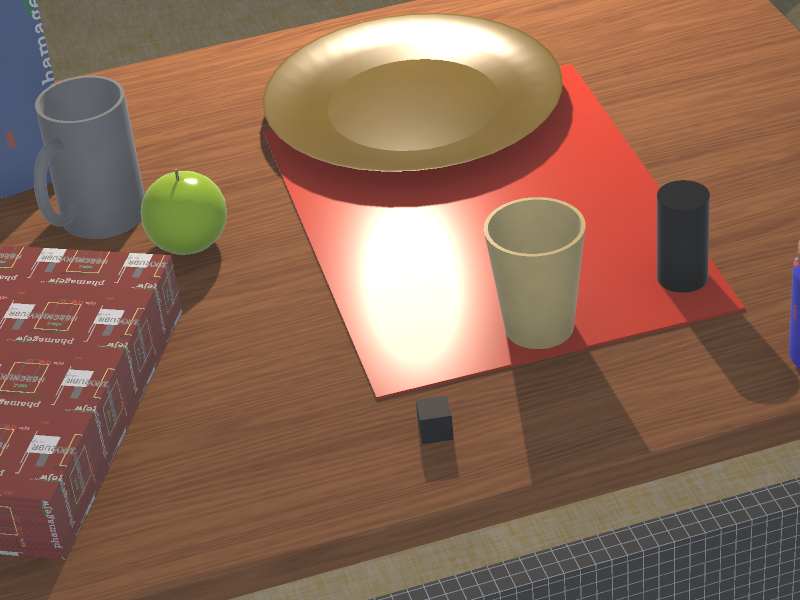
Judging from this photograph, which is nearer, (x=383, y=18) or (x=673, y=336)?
(x=673, y=336)

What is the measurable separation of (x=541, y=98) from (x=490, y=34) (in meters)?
0.123

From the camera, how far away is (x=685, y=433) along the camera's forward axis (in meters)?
1.349

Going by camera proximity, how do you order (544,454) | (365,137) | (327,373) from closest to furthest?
(544,454)
(327,373)
(365,137)

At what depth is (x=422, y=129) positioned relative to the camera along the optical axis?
5.501 feet

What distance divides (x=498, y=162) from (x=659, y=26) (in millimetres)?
265

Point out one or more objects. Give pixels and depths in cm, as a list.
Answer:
- cup (536,278): 138.1 cm
- mug (88,158): 154.9 cm

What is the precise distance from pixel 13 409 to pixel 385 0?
74.15 inches

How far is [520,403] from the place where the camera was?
1.388 meters

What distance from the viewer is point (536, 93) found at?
1.689 m

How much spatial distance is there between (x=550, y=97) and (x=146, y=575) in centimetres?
60.8

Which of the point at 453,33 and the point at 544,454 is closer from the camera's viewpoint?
the point at 544,454

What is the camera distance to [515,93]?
1.703 m

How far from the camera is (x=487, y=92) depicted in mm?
1716

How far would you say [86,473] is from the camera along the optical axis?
1.326 meters

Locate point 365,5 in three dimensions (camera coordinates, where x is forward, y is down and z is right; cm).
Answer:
(311.6, -47.4, -5.6)

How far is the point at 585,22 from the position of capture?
5.948ft

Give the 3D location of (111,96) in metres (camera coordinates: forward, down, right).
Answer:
(1.586, -0.167, -0.236)
